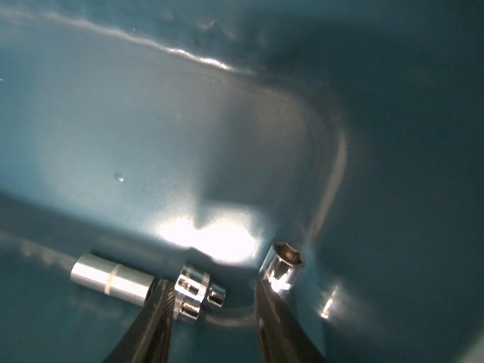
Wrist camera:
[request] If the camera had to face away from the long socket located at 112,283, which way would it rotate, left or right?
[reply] right
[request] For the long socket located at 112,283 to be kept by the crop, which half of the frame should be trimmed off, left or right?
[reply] right
